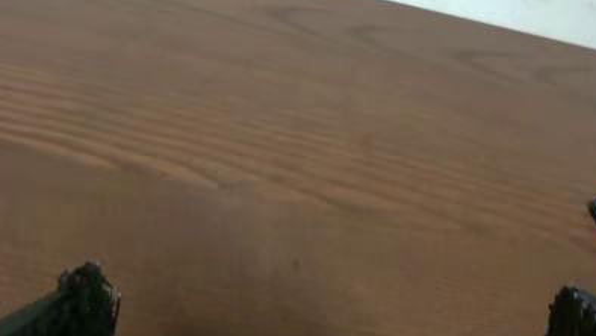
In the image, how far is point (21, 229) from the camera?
0.263m

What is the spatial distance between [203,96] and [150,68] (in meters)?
0.050

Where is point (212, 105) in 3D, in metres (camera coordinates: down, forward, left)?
(-0.047, 0.366, 0.062)

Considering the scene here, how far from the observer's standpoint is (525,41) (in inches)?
22.21

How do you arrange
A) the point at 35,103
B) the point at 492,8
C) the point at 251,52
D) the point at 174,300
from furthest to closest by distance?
the point at 492,8
the point at 251,52
the point at 35,103
the point at 174,300

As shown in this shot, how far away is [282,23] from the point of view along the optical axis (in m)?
0.480

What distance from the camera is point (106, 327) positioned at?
0.345 ft

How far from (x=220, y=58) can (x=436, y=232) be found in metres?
0.227

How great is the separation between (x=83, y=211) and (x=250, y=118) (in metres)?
0.133

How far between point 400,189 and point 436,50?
229 mm

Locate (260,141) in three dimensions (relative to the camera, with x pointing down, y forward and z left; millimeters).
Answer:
(-19, 347, 25)

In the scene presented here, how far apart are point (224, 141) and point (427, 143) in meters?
0.157

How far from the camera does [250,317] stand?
0.249 m

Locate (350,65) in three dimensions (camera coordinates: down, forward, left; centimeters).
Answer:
(-9.4, 44.5, -4.8)

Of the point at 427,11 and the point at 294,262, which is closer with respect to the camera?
the point at 294,262

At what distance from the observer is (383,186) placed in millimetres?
335

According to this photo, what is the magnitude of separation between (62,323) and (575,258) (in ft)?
1.054

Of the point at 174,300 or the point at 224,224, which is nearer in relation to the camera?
the point at 174,300

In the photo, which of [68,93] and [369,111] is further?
[369,111]

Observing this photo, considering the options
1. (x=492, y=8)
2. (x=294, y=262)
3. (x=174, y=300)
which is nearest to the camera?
(x=174, y=300)

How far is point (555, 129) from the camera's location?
16.99 inches

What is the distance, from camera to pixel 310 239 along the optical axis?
0.291 metres

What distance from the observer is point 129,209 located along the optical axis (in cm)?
28.4
